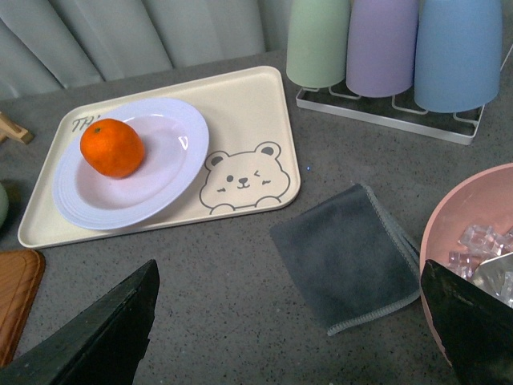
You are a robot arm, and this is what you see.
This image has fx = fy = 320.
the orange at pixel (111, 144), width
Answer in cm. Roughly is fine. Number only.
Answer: 8
